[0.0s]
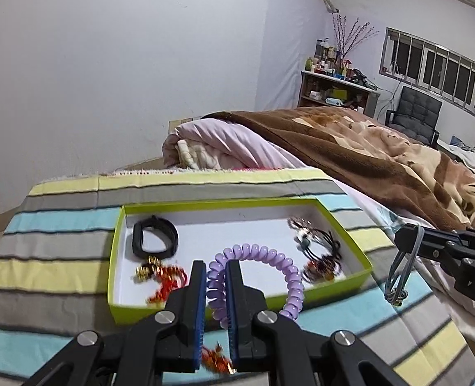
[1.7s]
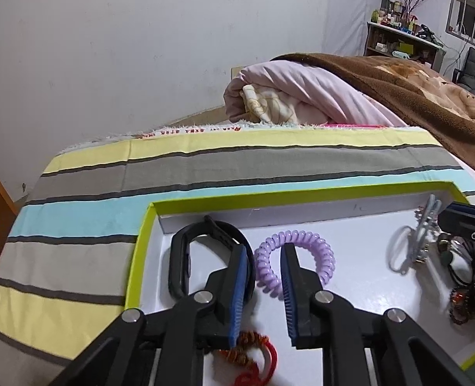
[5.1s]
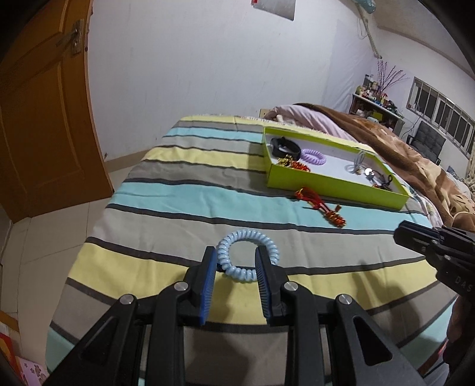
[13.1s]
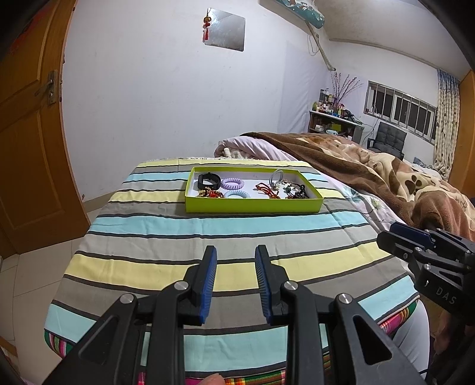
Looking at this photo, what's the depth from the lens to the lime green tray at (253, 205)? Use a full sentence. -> The estimated depth of the lime green tray at (253, 205) from the camera is 13.2 inches.
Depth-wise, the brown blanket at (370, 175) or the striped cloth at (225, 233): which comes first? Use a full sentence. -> Of the brown blanket at (370, 175) and the striped cloth at (225, 233), the shallower in depth is the striped cloth.
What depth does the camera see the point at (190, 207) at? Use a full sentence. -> Looking through the camera, the point at (190, 207) is about 12.8 inches away.
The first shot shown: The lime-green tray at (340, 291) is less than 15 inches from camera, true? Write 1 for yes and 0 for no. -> 1
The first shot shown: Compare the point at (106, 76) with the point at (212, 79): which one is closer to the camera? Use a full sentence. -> Of the point at (106, 76) and the point at (212, 79), the lower depth value goes to the point at (106, 76).
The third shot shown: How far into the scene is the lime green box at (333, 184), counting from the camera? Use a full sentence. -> The camera is separated from the lime green box at (333, 184) by 8.5 inches.
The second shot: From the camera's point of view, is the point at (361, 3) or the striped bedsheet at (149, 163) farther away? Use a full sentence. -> In terms of distance to the camera, between the striped bedsheet at (149, 163) and the point at (361, 3) the larger belongs to the point at (361, 3).
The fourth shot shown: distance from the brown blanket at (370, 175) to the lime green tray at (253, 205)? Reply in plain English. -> Straight-line distance, the brown blanket at (370, 175) to the lime green tray at (253, 205): 28.9 inches.
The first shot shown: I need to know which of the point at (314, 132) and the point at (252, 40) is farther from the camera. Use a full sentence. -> From the camera's viewpoint, the farther of the point at (314, 132) and the point at (252, 40) is the point at (252, 40).
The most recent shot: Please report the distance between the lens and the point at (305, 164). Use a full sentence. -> The point at (305, 164) lies at roughly 24.0 inches from the camera.
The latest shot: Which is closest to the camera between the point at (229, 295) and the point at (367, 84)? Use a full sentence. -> Out of the point at (229, 295) and the point at (367, 84), closest to the camera is the point at (229, 295).
